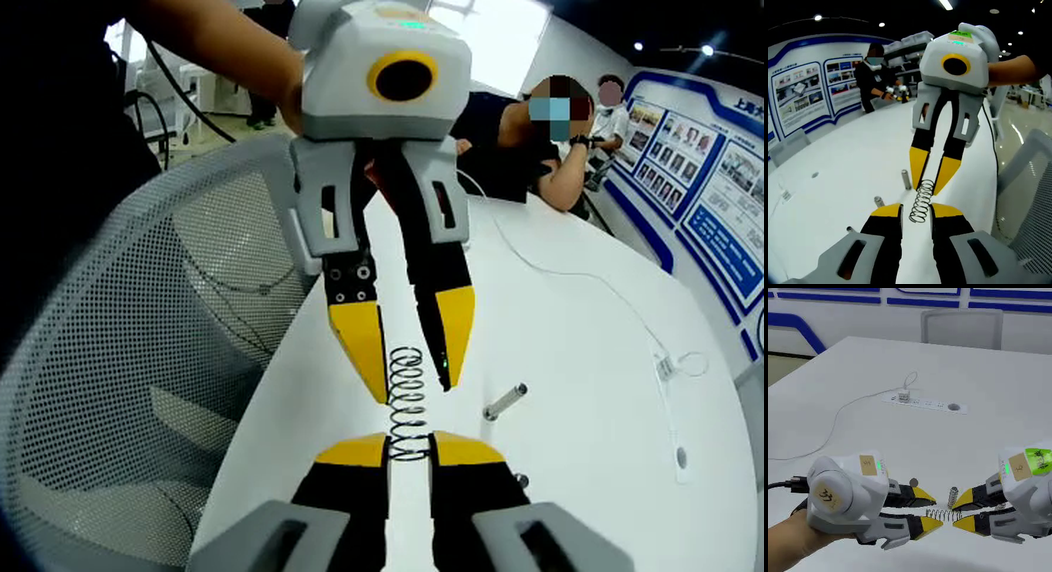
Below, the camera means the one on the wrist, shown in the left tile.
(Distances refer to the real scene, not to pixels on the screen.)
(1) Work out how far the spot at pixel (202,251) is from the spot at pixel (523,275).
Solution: 43.8 cm
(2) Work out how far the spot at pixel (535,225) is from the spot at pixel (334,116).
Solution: 59.1 cm
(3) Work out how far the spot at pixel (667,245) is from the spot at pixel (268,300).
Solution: 314.7 cm
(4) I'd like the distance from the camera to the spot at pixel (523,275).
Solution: 43.8 cm
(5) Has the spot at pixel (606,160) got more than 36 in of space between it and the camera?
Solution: yes
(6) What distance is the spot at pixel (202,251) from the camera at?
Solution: 23.1 cm
